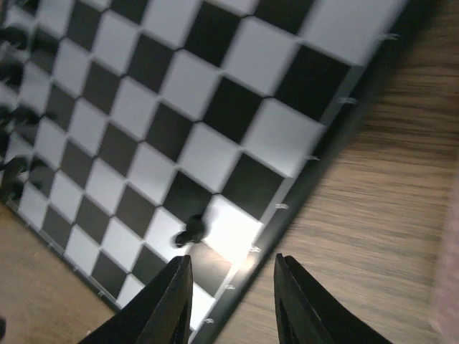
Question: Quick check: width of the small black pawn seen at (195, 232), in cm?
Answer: around 1.3 centimeters

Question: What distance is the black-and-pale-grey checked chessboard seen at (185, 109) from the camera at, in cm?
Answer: around 17.0 centimeters

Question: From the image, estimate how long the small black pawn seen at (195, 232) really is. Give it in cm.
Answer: around 2.0 centimeters

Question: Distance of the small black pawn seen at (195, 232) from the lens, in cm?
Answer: around 16.7 centimeters

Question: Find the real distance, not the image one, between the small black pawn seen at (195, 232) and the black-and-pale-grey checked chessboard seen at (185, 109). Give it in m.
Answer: around 0.075 meters

